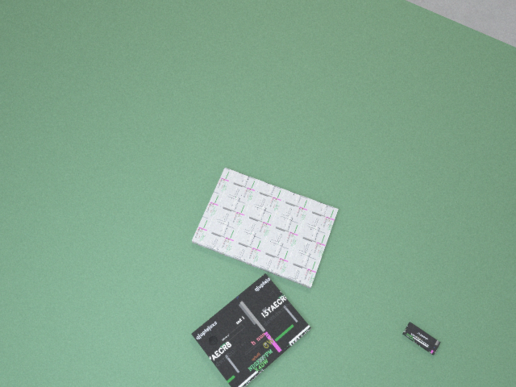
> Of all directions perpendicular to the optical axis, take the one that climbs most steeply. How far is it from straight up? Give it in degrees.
69°.
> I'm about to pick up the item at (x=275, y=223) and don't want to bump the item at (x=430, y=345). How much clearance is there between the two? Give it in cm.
17 centimetres.
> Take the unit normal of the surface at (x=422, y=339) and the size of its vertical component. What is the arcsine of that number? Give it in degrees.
89°.
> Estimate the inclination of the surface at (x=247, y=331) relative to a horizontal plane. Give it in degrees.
0°.
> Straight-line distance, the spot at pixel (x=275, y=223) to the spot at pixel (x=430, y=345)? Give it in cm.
33 centimetres.
